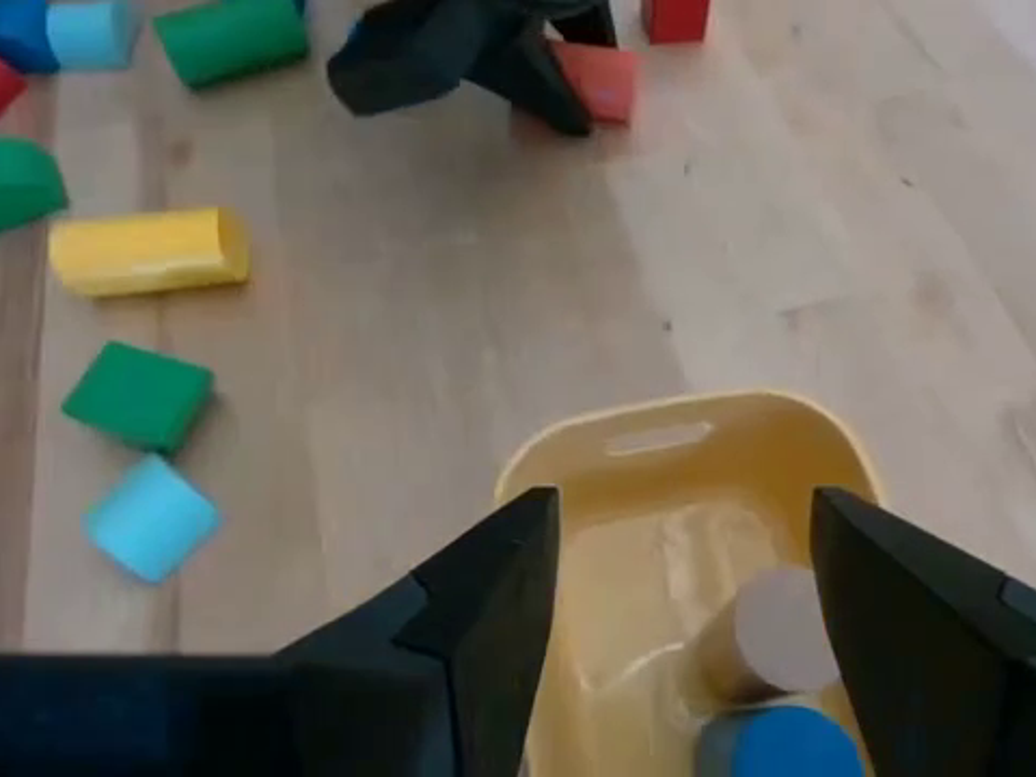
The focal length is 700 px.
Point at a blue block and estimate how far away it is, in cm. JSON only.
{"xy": [152, 521], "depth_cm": 22.2}
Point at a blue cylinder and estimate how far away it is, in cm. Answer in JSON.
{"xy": [780, 741], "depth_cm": 17.1}
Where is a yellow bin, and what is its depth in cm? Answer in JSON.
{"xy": [689, 473], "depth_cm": 23.1}
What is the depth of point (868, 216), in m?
0.31
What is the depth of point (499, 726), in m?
0.07
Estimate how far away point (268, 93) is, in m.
0.33
